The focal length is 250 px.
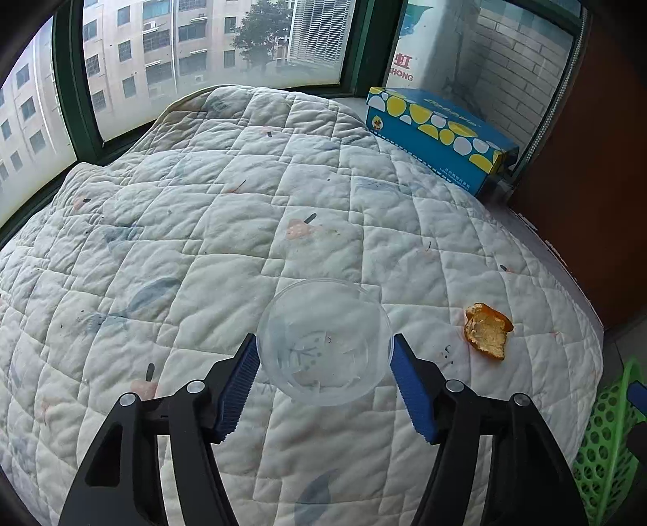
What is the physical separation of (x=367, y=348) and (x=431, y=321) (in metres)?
0.071

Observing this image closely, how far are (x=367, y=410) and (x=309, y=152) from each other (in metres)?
0.286

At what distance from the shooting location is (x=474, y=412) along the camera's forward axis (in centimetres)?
5.9

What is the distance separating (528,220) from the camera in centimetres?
28.6

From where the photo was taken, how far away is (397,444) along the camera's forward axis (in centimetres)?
12.5

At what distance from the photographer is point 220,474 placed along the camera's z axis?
103mm

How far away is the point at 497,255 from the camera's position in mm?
228

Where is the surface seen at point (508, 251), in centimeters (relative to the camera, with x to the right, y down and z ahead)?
(22.0, -2.9, 23.5)

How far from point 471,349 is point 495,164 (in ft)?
0.741

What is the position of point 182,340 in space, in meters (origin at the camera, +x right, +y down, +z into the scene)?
(-0.096, 0.044, 0.147)

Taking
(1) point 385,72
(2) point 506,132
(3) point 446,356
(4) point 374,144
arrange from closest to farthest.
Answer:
(3) point 446,356, (4) point 374,144, (1) point 385,72, (2) point 506,132

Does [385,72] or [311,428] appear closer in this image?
[311,428]

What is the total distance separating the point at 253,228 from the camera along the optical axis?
208 mm

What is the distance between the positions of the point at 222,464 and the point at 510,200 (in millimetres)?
467

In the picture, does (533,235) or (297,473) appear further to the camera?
(533,235)

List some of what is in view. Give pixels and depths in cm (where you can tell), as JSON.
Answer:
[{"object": "clear plastic lid", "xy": [324, 342]}, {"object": "orange peel", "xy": [486, 330], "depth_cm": 16.4}]

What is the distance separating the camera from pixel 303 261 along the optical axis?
0.194m

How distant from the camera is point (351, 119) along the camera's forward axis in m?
0.339
